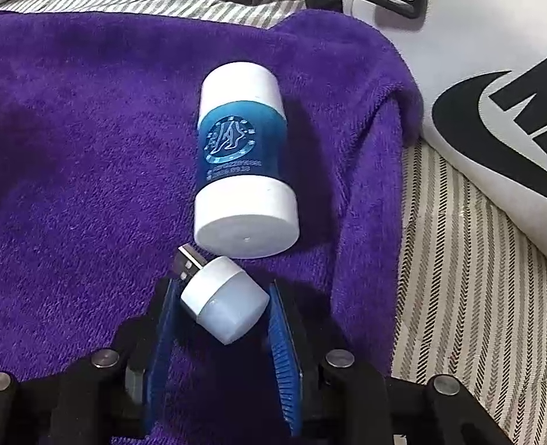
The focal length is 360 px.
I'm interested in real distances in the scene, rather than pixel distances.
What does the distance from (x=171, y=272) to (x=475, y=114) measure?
14.5 cm

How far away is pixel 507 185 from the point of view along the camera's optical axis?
14.5 centimetres

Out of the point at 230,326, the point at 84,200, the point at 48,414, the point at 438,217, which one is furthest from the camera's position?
the point at 438,217

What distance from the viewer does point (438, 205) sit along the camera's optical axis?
0.167 meters

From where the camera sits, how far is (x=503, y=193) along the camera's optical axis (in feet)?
0.494

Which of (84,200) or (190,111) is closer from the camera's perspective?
(84,200)

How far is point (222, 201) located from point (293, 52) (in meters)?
0.093

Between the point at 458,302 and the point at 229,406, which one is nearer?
the point at 229,406

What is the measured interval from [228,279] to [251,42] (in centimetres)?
11.6

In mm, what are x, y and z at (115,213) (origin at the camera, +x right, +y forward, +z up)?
(-65, 138, 3)

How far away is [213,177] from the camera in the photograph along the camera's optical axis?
0.116m

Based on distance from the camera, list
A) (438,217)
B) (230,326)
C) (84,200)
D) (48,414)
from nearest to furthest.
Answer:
(48,414) < (230,326) < (84,200) < (438,217)

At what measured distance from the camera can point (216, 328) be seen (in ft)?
0.359

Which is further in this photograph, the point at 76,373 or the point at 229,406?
the point at 229,406

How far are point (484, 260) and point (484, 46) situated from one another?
0.321 ft

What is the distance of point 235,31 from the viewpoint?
0.517ft

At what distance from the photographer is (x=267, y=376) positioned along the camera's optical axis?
0.116 metres

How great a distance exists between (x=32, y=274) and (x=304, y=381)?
114 mm

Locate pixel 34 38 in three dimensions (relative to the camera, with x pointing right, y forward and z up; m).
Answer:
(-0.145, 0.164, 0.114)

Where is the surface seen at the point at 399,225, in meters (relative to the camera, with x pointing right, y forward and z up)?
(0.043, 0.117, -0.001)

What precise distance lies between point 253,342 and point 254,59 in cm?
12.8

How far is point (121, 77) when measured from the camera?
0.173m

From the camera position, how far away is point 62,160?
5.79 inches
